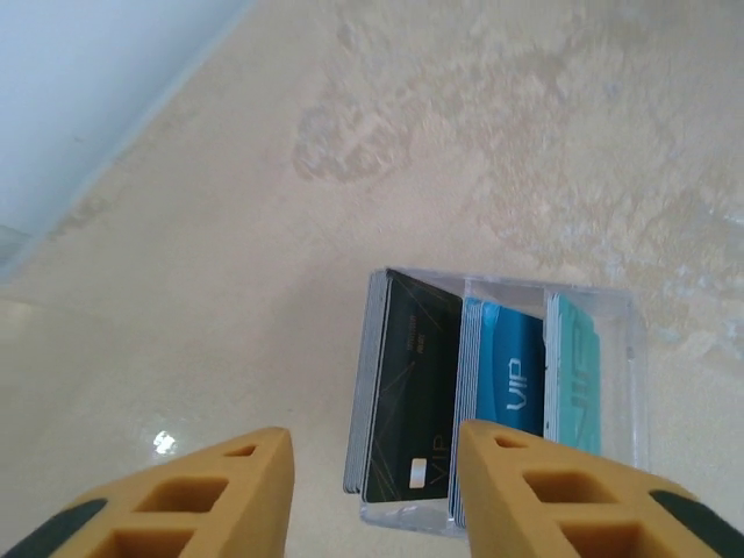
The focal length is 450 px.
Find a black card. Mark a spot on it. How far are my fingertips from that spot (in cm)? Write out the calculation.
Where the fingertips would meet: at (371, 441), depth ≈ 9.4 cm
Black card: at (414, 406), depth ≈ 18.4 cm
Ahead = object depth - fingertip depth = 18.4 - 9.4 = 9.0 cm
Right of the fingertips ≈ 1.8 cm
Down from the fingertips ≈ 1.9 cm
Distance = √(ahead² + right² + down²) = √(9.0² + 1.8² + 1.9²) = 9.4 cm
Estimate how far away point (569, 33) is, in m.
0.281
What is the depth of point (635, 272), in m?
0.232
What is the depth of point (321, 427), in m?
0.251
